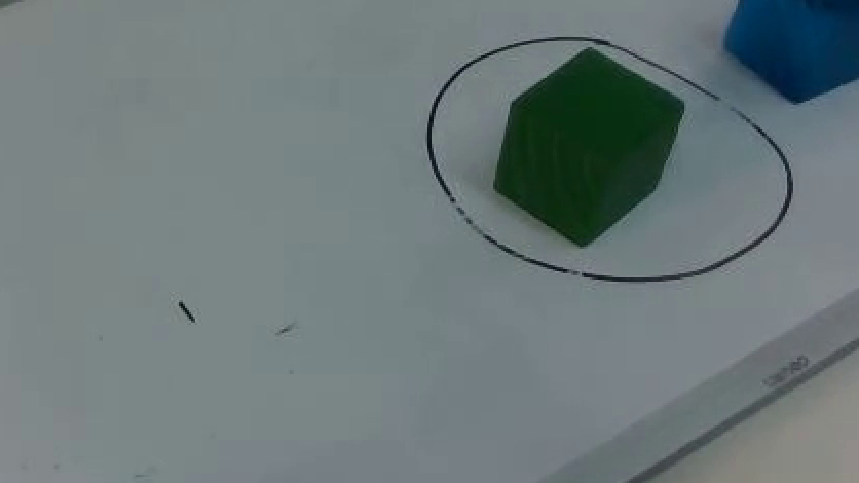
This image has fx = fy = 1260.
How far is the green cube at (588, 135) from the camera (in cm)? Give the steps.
Physical size ≈ 6.8 cm
Endpoints: (539, 220), (627, 69)
Apparent size = √((627 − 539)² + (220 − 69)²) = 175 px
Distance from the camera = focal length × physical size / apparent size = 1260 × 6.8 / 175 = 49.0 cm
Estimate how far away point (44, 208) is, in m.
0.536
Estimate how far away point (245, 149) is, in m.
0.557
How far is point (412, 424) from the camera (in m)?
0.461
